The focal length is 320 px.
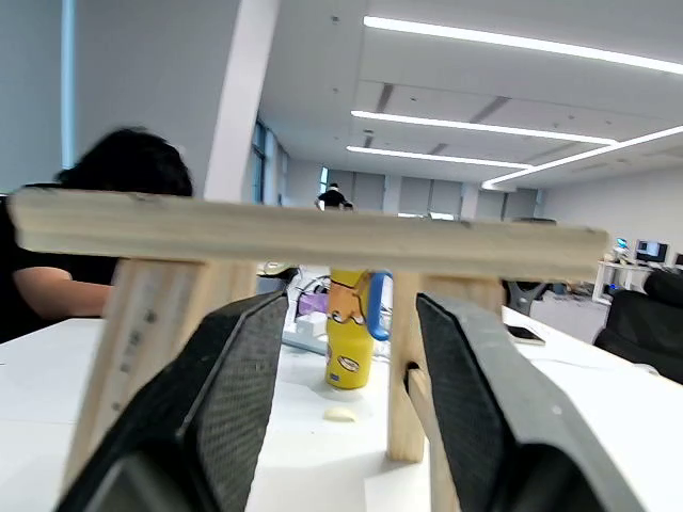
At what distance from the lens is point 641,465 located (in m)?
0.348

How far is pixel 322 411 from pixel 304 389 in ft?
0.194

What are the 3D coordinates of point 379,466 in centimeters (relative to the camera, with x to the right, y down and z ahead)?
(3.1, 18.6, 32.1)

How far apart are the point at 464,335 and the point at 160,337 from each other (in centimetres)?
13.2

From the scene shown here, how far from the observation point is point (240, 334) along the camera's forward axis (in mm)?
68

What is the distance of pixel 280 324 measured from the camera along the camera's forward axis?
9.7cm

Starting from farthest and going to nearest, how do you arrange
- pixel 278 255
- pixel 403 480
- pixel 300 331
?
pixel 300 331 → pixel 403 480 → pixel 278 255

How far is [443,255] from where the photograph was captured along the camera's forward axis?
0.431 feet

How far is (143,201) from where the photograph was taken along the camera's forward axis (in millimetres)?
126

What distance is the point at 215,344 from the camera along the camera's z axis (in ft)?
0.212

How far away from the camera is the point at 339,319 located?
1.497 ft

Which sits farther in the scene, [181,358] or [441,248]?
[441,248]

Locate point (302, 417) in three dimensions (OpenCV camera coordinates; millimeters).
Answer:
(-56, 169, 394)

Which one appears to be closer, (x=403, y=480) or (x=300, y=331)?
(x=403, y=480)

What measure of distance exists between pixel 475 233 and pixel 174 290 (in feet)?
0.428

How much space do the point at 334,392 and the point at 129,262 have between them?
14.45 inches

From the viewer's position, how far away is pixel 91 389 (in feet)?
0.471

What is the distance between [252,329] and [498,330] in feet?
0.177

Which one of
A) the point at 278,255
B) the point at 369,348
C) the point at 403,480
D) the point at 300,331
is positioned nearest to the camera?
the point at 278,255

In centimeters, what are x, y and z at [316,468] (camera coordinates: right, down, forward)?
(-3.1, 18.4, 31.3)

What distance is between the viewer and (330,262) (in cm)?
13.1

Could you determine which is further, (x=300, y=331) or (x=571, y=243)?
(x=300, y=331)

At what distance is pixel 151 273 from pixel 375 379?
1.377ft
